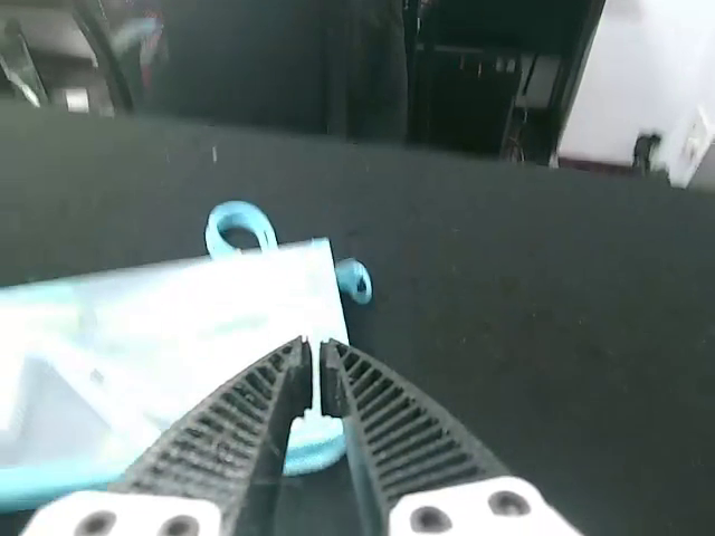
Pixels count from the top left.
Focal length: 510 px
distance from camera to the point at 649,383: 25 cm
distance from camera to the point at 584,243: 32 cm
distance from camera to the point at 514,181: 37 cm
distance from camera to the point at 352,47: 62 cm
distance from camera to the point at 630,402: 25 cm
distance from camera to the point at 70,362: 28 cm
